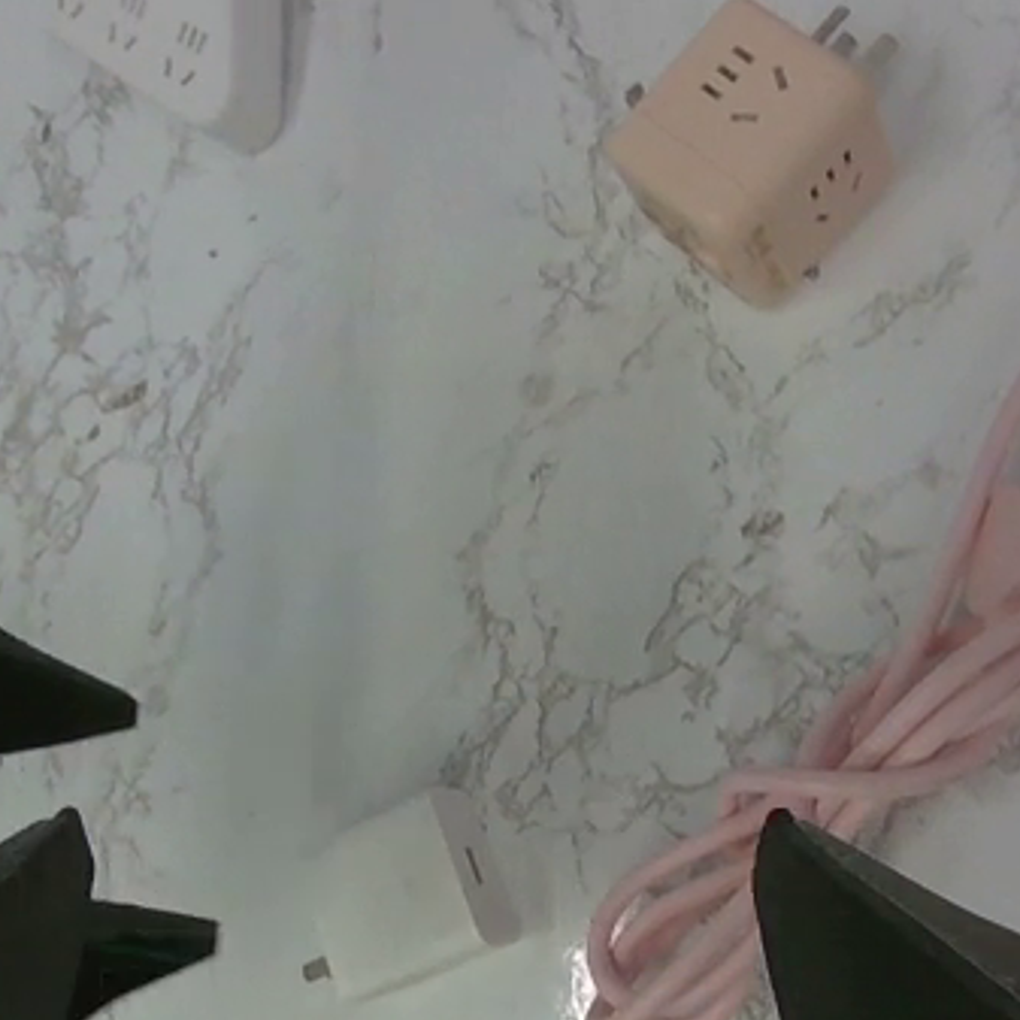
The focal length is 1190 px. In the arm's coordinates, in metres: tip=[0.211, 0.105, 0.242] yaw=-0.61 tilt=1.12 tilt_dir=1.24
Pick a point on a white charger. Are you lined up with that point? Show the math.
White charger: pixel (410, 894)
Going straight down, the gripper lands at: (808, 868)
Offset right in the picture ~ -0.117 m
Offset up in the picture ~ -0.006 m
Picture right, in the arm's axes = (cos(yaw), sin(yaw)) = (cos(-0.61), sin(-0.61)) = (0.820, -0.573)
Picture up, in the arm's axes = (-sin(yaw), cos(yaw)) = (0.573, 0.820)
Move = offset right * picture right + offset up * picture up = -0.117 * (0.820, -0.573) + (-0.006) * (0.573, 0.820) = (-0.099, 0.062) m
New position = tip + move = (0.211, 0.105) + (-0.099, 0.062) = (0.112, 0.167) m
Distance to move = sqrt((-0.099)**2 + 0.062**2) = 0.117 m
Lined up (within 0.02 m)? 0.117 >= 0.02, so no
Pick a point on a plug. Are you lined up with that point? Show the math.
Plug: pixel (752, 152)
Going straight down, the gripper lands at: (808, 868)
Offset right in the picture ~ 0.010 m (measured parallel to the ground, though from here the point appears left of the landing spot)
Offset up in the picture ~ 0.196 m
Picture right, in the arm's axes = (cos(yaw), sin(yaw)) = (cos(-0.61), sin(-0.61)) = (0.820, -0.573)
Picture up, in the arm's axes = (-sin(yaw), cos(yaw)) = (0.573, 0.820)
Move = offset right * picture right + offset up * picture up = 0.010 * (0.820, -0.573) + 0.196 * (0.573, 0.820) = (0.121, 0.155) m
New position = tip + move = (0.211, 0.105) + (0.121, 0.155) = (0.332, 0.260) m
Distance to move = sqrt(0.121**2 + 0.155**2) = 0.197 m
Lined up (within 0.02 m)? 0.197 >= 0.02, so no
